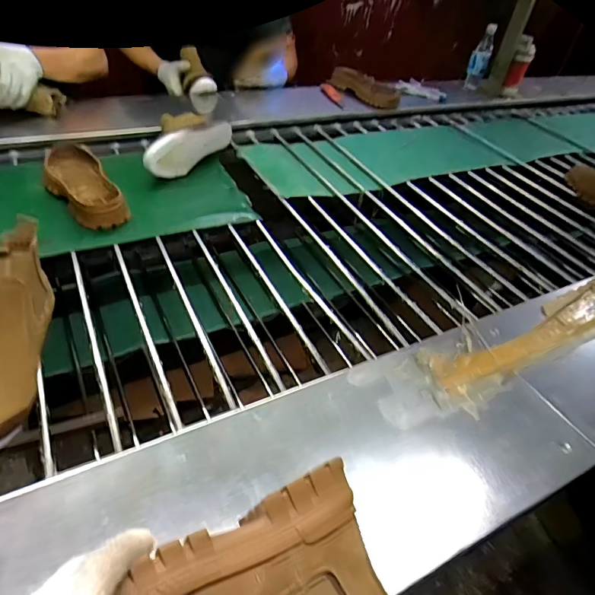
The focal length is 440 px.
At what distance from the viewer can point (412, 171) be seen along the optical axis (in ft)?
3.737

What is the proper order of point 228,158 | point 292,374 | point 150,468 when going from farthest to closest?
1. point 228,158
2. point 292,374
3. point 150,468

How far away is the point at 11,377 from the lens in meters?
0.495

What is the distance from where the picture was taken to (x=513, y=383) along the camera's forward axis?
59.6 cm

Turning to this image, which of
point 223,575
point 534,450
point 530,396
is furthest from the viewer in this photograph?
point 530,396

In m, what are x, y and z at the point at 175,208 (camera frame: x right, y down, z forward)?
(-0.243, -0.176, 0.879)

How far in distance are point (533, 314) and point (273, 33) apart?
1161 millimetres

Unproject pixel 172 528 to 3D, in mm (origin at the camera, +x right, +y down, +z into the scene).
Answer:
(-118, 217, 416)

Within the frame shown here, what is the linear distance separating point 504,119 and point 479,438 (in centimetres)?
129.7

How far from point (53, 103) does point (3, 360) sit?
32.95 inches

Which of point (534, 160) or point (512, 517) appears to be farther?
point (534, 160)

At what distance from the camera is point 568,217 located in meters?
1.039

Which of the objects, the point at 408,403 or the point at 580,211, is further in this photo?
the point at 580,211

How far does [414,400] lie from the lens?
565mm

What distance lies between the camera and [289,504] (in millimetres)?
350

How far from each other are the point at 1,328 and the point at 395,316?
0.882 m

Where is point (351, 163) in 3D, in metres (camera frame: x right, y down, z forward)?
(0.141, -0.347, 1.149)

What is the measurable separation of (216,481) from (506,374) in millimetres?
407

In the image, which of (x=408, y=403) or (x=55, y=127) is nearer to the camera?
(x=408, y=403)

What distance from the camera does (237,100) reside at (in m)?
1.327

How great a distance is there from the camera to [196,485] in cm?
45.3

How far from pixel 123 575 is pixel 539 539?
3.838ft

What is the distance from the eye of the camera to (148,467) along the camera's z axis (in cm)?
45.4
